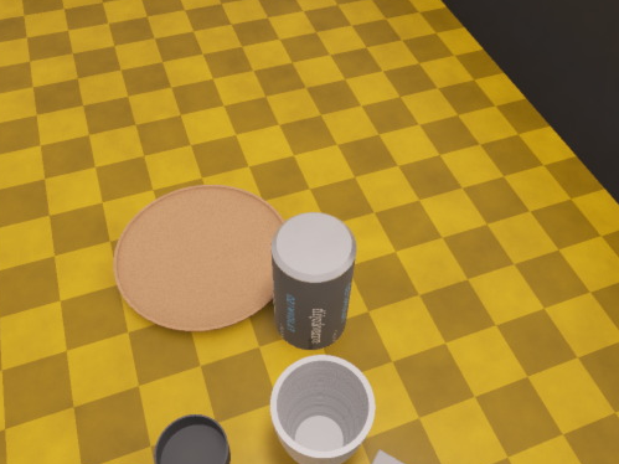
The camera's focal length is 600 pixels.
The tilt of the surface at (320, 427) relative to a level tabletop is 0°.
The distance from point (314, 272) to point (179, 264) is 0.19m.
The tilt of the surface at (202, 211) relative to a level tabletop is 0°.
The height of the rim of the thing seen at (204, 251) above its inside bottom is 0.01m.
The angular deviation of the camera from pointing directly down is 37°.
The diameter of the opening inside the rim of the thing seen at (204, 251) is 0.17m.
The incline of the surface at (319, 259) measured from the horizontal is 0°.
